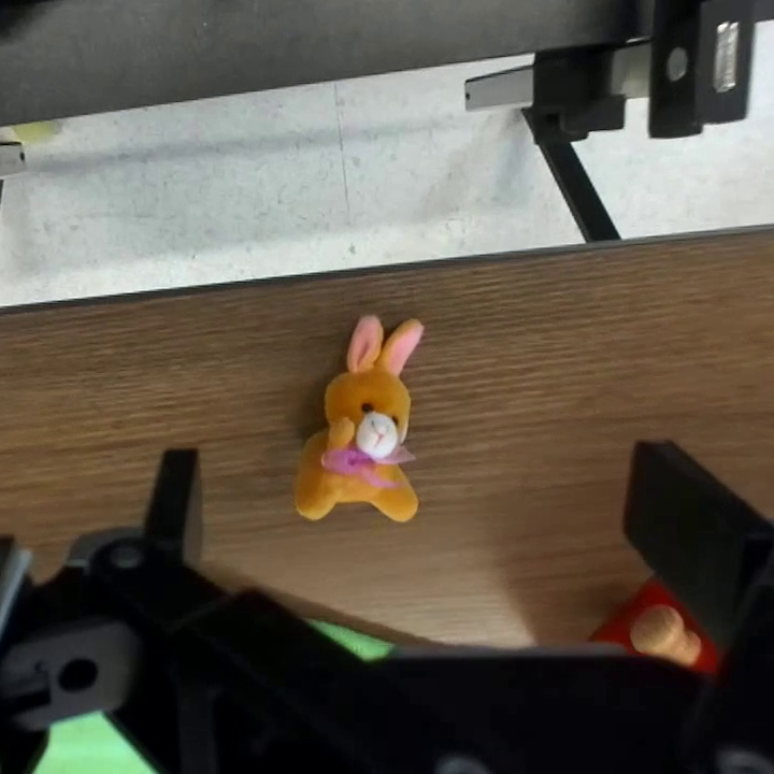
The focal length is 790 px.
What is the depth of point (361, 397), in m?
0.302
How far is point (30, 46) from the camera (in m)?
0.298
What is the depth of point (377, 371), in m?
0.307
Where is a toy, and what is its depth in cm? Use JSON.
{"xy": [354, 455], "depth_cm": 29.8}
